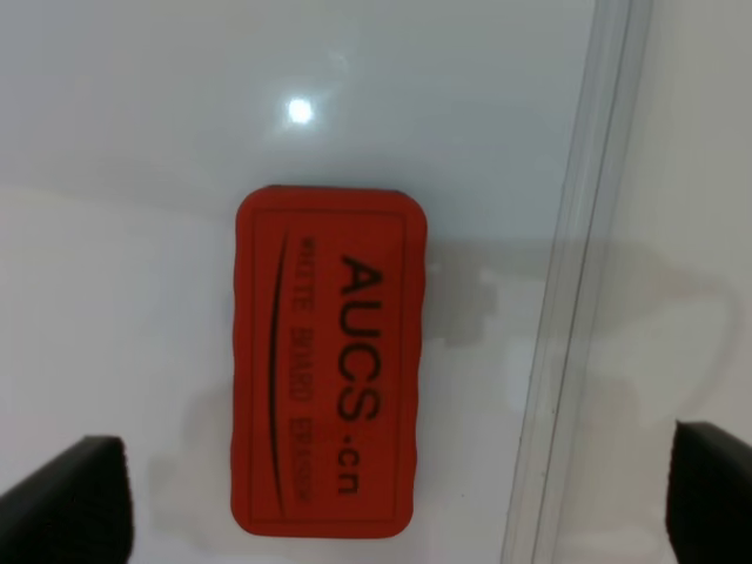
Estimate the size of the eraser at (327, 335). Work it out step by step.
Physical span ≈ 11.0 cm
Edges: (323, 537), (331, 188)
Apparent span = √((331 - 323)² + (537 - 188)²) = 349 px
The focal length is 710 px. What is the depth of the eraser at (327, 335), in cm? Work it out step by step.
Depth = focal length · physical span / apparent span = 710 · 11.0 / 349 = 22.4 cm
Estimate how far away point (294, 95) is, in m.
0.229
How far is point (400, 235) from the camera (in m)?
0.218
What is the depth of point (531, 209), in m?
0.237
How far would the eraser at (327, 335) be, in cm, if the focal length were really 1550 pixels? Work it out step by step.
Depth = focal length · physical span / apparent span = 1550 · 11.0 / 349 = 48.9 cm
